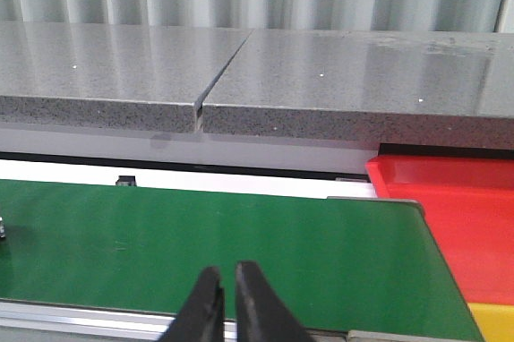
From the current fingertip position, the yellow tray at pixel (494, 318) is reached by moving nineteen centimetres right, thirteen centimetres down and seventeen centimetres forward.
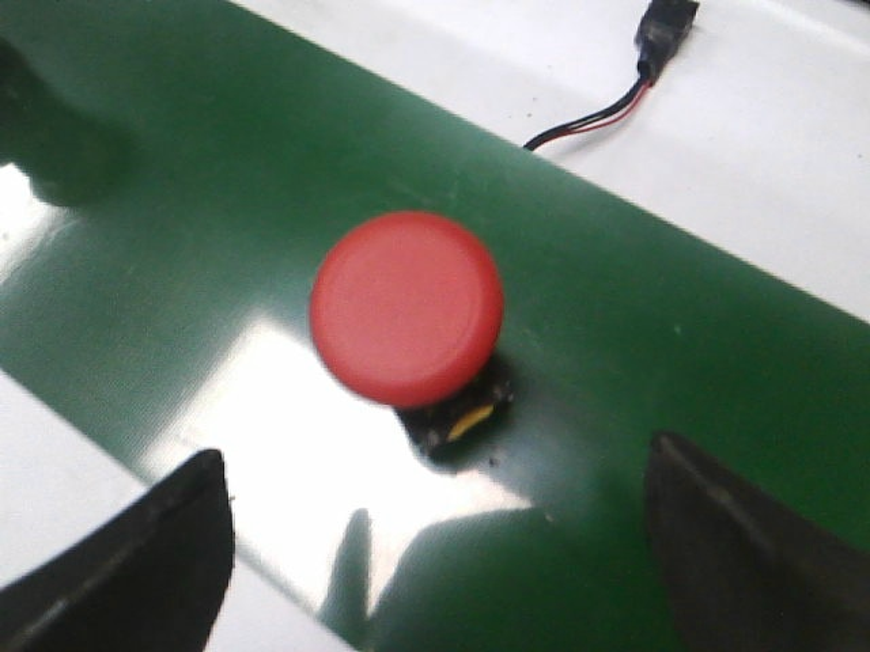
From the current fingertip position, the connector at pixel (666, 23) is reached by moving ten centimetres right, eight centimetres up and twenty-two centimetres forward.
